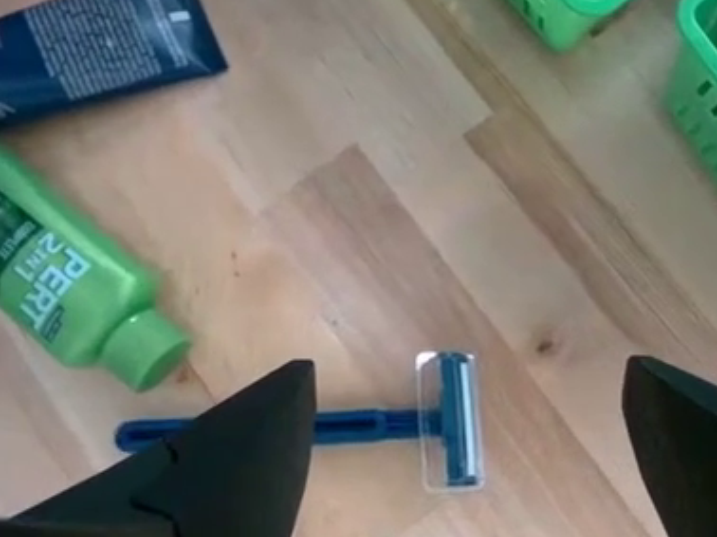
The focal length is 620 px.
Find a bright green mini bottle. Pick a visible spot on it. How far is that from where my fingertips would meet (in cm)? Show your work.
Where the fingertips would meet: at (485, 394), depth ≈ 10.9 cm
Bright green mini bottle: at (31, 272), depth ≈ 18.3 cm
Ahead = object depth − fingertip depth = 18.3 − 10.9 = 7.4 cm
Right of the fingertips ≈ -12.8 cm
Down from the fingertips ≈ -2.3 cm
Total distance = √(ahead² + right² + down²) = √(7.4² + (-12.8)² + (-2.3)²) = 15.0 cm
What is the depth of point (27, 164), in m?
0.212
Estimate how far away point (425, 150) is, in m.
0.210
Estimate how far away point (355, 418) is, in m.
0.197
